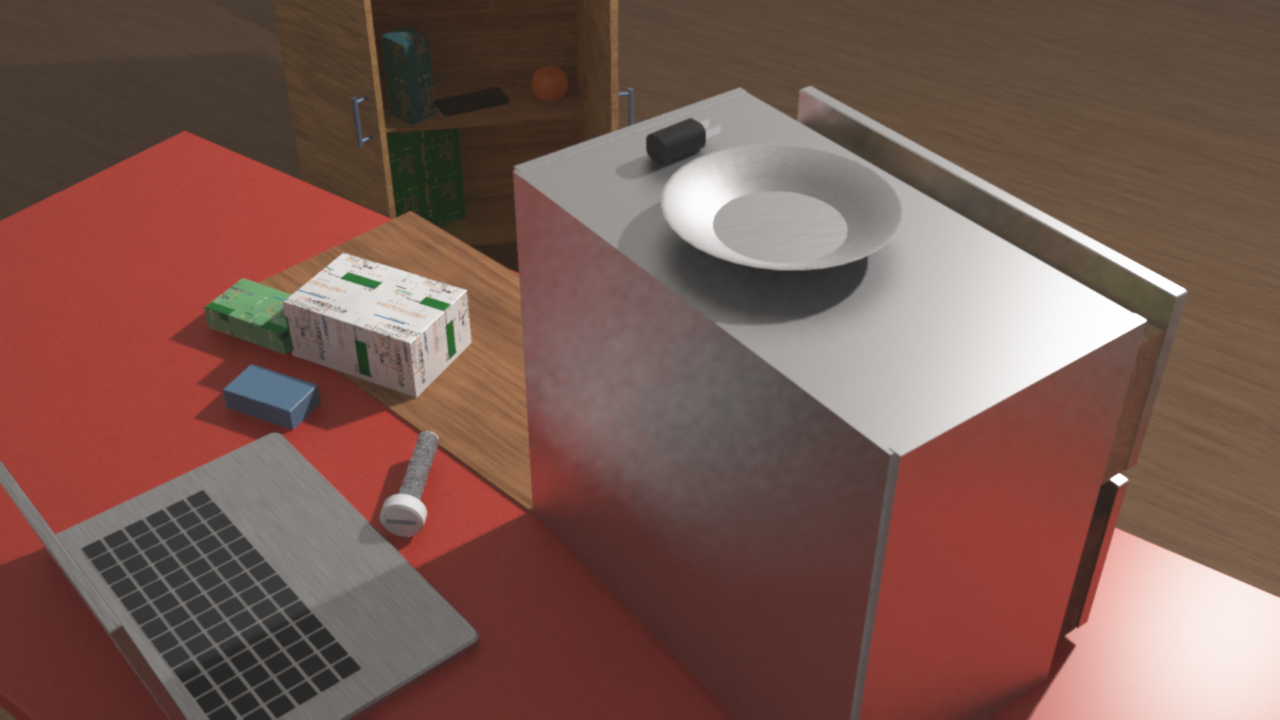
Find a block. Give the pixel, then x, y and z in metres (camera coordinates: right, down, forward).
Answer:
(272, 396), at (-0.347, 0.035, 1.320)

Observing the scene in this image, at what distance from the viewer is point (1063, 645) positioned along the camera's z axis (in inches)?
43.80

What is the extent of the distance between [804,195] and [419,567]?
461 mm

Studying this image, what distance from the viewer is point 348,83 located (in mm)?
2756

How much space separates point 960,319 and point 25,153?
3272 millimetres

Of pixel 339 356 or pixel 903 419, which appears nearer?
pixel 903 419

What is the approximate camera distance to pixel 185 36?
413.6cm

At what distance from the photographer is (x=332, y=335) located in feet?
4.452

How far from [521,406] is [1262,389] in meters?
2.030

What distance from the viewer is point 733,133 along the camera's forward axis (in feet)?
3.494

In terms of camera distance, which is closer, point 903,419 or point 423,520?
point 903,419

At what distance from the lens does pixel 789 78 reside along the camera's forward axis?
393.5 cm

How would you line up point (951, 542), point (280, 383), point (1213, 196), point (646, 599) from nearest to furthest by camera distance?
point (951, 542) < point (646, 599) < point (280, 383) < point (1213, 196)

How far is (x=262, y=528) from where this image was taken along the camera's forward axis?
1.196 meters

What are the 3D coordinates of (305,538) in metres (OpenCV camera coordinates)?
(-0.284, 0.152, 1.187)

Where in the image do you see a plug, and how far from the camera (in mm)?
(679, 139), 1021 mm

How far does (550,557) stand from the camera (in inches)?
46.73

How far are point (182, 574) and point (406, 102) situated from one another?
201.4 centimetres

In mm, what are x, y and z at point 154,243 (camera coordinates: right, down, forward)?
(-546, -131, 1572)
